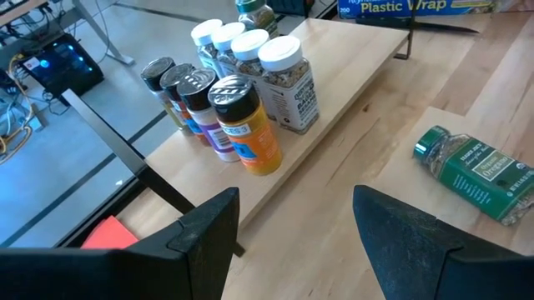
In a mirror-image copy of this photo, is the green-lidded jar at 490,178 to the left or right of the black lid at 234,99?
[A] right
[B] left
[B]

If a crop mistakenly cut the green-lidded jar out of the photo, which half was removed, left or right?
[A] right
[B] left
[A]

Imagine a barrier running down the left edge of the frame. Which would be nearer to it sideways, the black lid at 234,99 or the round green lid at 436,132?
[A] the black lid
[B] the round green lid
[A]

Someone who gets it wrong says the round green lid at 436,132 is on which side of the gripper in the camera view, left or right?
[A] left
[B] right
[A]

